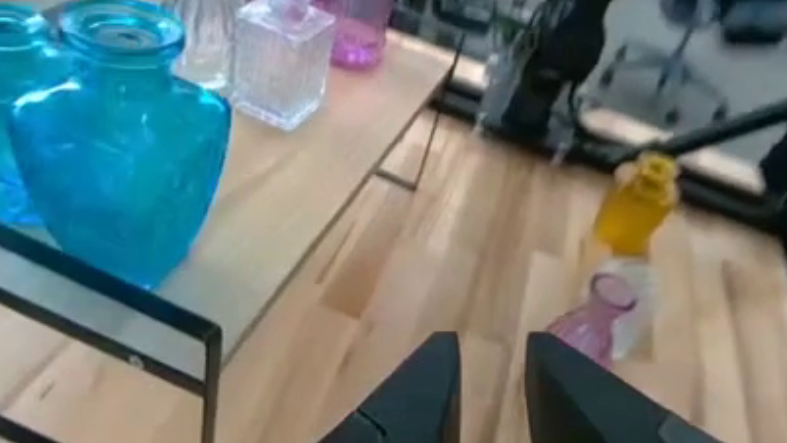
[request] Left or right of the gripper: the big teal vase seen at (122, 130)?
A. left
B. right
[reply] A
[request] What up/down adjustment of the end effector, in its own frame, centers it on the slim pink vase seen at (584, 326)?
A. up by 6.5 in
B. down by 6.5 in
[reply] B
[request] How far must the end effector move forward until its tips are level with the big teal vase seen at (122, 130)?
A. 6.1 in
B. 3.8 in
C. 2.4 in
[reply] A
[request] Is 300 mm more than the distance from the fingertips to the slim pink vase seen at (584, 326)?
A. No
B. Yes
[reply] A
